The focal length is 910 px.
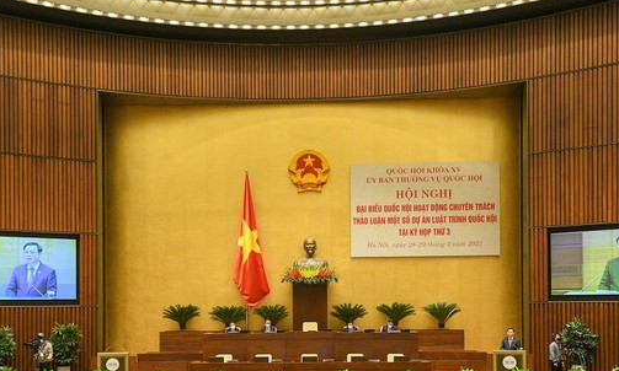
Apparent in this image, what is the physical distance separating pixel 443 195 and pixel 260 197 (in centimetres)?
432

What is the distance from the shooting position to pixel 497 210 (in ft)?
68.4

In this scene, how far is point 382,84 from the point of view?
21.2 meters

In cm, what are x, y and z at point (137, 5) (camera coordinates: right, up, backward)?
(-377, 394, -2013)

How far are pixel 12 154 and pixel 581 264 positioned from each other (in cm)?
1206

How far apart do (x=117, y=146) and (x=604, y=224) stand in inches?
441

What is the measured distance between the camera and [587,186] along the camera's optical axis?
61.6ft

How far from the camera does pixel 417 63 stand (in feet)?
68.7

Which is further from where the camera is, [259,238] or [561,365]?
[259,238]

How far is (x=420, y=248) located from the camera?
69.0 feet

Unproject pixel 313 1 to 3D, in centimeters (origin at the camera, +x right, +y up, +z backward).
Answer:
(8, 412, -2056)

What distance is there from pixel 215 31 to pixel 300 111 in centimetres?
274

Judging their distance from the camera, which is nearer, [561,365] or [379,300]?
[561,365]

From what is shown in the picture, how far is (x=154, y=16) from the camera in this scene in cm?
2030

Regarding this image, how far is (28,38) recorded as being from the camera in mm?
19738

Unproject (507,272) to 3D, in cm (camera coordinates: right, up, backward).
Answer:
(453, -198, -2081)

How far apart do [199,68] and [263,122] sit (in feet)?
6.46

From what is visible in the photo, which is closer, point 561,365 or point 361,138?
point 561,365

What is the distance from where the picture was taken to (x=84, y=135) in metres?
20.3

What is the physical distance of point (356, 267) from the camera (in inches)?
839

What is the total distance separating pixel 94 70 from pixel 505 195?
971 centimetres
